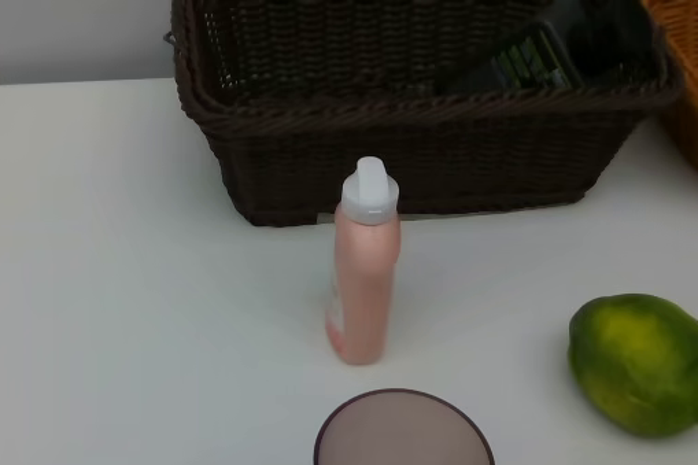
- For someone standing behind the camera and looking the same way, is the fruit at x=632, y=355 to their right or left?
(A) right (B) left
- (A)
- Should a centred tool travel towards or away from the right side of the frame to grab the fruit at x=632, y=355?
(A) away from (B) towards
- (B)
